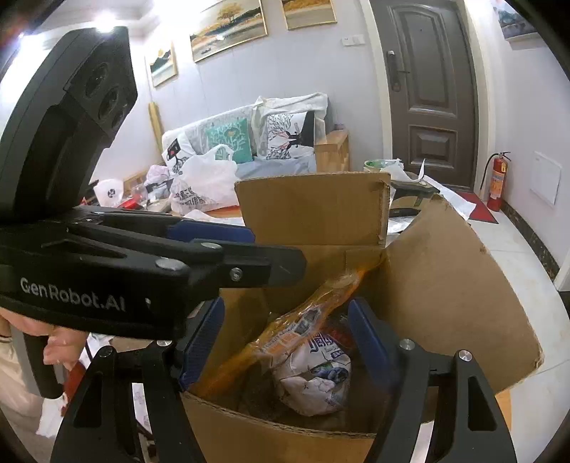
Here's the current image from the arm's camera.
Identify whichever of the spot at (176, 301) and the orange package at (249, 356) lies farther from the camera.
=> The orange package at (249, 356)
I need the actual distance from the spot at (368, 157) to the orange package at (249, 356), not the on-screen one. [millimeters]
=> 1758 millimeters
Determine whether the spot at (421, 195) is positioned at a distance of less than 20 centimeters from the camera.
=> No
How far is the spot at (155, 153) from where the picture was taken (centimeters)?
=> 203.5 centimeters
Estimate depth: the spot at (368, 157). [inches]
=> 61.8 inches
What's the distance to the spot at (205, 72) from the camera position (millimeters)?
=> 1492 millimeters
